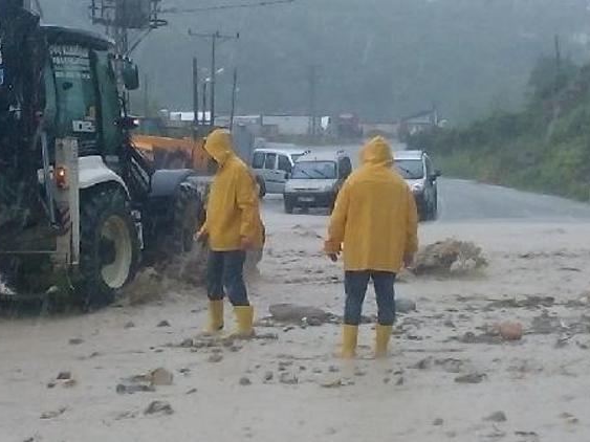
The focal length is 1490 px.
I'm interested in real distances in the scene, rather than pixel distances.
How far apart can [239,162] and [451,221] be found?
76.3ft

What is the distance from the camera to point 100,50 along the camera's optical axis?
1539cm

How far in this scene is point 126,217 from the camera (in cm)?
1502

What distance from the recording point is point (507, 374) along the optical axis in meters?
10.3

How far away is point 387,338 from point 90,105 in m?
5.26

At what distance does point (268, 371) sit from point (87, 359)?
67.3 inches

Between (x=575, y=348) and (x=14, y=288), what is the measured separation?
20.4ft

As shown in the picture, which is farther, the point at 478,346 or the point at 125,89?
the point at 125,89

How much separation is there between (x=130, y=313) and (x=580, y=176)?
47.0 metres

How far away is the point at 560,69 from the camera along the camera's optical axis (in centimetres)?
7597

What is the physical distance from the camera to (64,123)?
48.5ft

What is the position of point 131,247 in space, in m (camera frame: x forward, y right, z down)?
(15.23, -1.68, 0.27)

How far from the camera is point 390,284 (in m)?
11.3

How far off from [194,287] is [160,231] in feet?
2.43

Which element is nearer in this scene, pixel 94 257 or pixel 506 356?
pixel 506 356

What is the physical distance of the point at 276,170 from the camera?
157 ft

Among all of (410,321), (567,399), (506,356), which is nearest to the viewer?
(567,399)

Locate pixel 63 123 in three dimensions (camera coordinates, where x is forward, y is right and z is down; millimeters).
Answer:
(14769, -2307, -976)

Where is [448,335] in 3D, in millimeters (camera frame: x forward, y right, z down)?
(12552, 1288, 967)

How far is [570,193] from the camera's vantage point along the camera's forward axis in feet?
191

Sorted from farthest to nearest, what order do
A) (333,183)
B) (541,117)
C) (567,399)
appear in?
(541,117), (333,183), (567,399)

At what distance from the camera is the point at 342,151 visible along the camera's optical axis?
44569mm

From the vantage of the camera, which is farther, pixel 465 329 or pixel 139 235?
pixel 139 235
